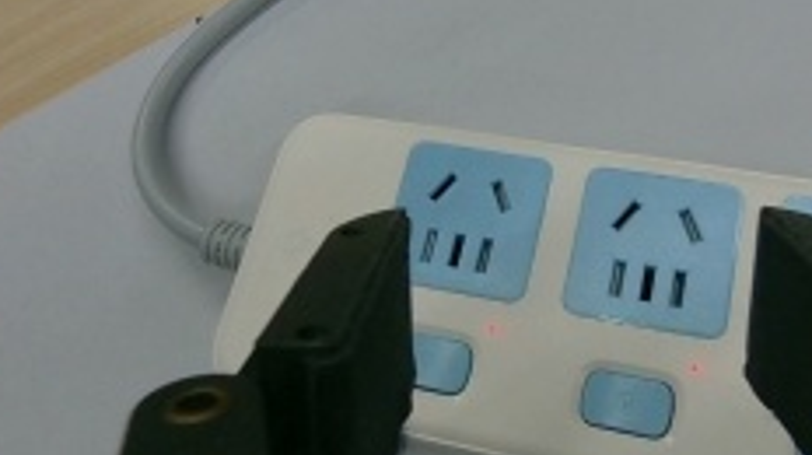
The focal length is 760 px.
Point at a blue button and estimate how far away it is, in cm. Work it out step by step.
Location: (628, 400)
Opposite edges: (582, 395), (671, 412)
Size in pixels = sqrt((671 - 582)^2 + (412 - 395)^2) = 91 px
Real size ≈ 1.8 cm
Depth = focal length * real size / size in pixels = 760 * 1.8 / 91 = 15.0 cm
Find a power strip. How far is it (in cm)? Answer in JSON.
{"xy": [579, 253], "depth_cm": 16.3}
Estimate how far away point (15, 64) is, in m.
0.274
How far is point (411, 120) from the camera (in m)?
0.216
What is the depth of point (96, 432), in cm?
19.3
